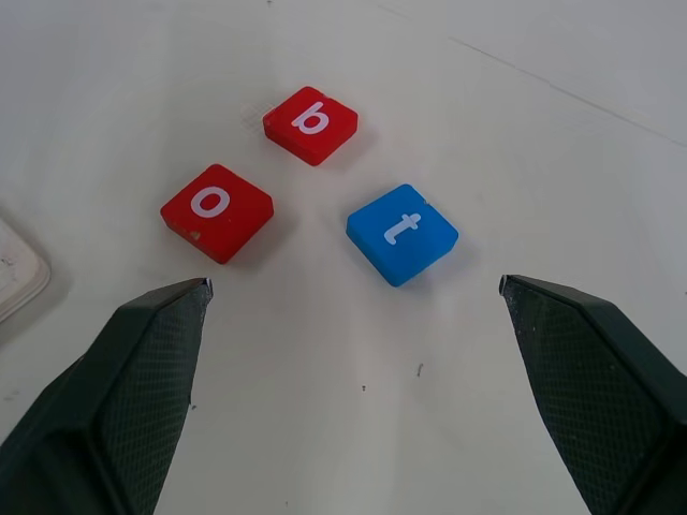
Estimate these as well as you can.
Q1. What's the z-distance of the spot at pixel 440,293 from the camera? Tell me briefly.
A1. It's roughly 15.6 cm from the lens.

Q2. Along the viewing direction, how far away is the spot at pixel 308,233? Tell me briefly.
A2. I'd estimate 17.0 cm.

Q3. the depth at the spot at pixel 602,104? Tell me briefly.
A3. Looks like 20.8 cm.

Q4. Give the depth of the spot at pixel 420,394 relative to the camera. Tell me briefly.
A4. Close to 13.7 cm.

